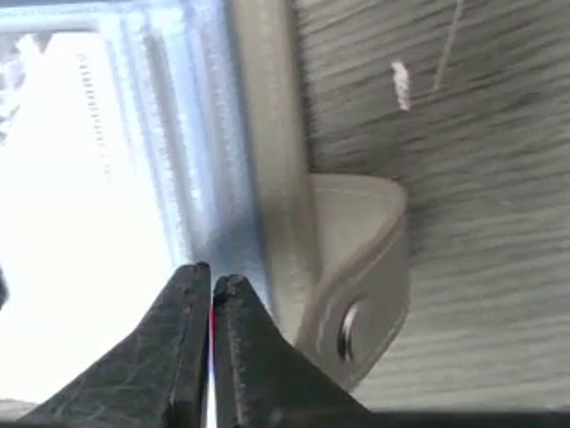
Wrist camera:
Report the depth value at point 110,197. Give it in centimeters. approximately 16 cm
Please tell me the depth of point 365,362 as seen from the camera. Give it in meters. approximately 0.15 m
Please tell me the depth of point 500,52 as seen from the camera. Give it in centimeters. approximately 13 cm
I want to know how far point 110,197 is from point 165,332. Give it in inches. approximately 2 in
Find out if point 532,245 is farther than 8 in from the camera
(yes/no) no
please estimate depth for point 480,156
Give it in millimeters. approximately 134 mm
